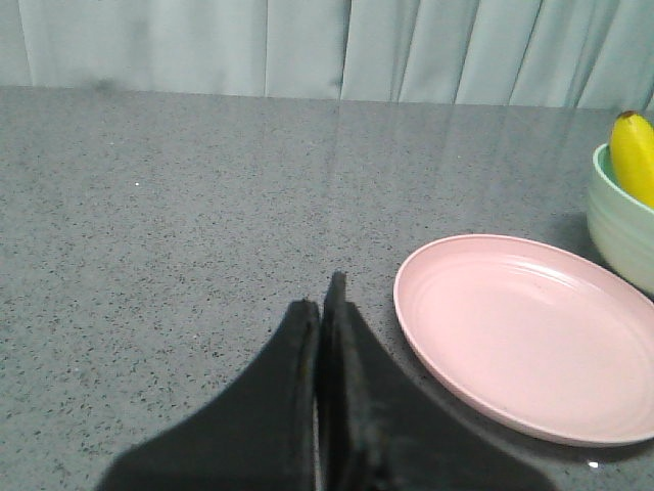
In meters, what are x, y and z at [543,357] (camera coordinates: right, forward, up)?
(0.147, 0.346, -0.092)

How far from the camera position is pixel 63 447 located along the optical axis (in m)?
0.26

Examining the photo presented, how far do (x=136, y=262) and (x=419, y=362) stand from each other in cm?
23.1

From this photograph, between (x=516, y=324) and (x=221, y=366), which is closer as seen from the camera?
(x=221, y=366)

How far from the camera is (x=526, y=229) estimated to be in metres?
0.49

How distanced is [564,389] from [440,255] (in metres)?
0.13

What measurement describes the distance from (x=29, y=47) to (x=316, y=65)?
15.17 inches

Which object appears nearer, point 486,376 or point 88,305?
point 486,376

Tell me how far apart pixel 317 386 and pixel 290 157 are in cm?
50.0

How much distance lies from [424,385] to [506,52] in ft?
2.06

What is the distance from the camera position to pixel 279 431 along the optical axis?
65 mm

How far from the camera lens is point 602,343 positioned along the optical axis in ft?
1.18

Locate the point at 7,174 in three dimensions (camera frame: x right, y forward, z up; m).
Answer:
(-0.316, 0.499, 0.048)

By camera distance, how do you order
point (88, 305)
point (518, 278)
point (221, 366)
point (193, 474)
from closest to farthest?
point (193, 474), point (221, 366), point (88, 305), point (518, 278)

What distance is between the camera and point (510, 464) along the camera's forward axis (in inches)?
2.37

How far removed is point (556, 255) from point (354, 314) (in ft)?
1.18

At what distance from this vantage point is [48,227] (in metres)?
0.43

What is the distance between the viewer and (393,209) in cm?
50.6

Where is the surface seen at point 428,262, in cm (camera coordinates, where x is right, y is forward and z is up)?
(8.1, 40.3, -3.2)

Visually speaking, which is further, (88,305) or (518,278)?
(518,278)

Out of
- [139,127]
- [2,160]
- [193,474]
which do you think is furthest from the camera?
[139,127]

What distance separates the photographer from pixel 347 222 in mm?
478

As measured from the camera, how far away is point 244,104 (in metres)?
0.72
